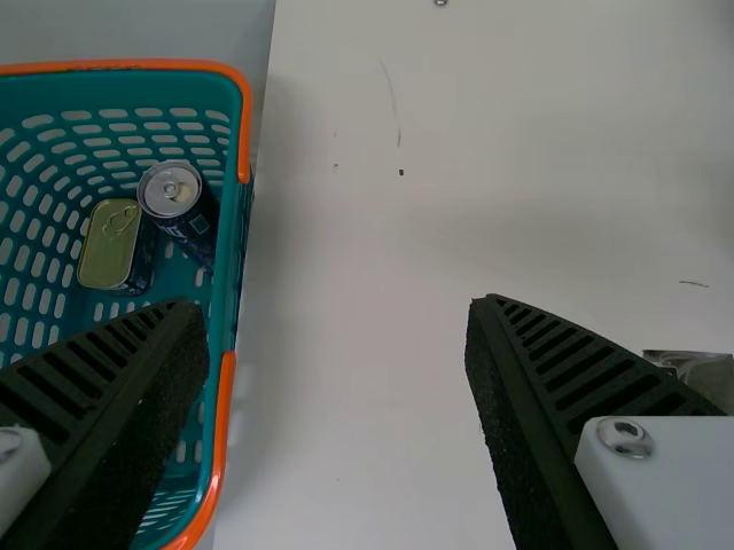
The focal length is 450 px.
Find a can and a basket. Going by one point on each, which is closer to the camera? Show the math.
Can: pixel (174, 195), depth ~ 36.9 cm
Basket: pixel (85, 125), depth ~ 42.9 cm
Comparison: 36.9 < 42.9
Answer: can
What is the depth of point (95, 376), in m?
0.084
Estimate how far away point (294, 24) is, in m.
0.447
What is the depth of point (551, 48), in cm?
43.9
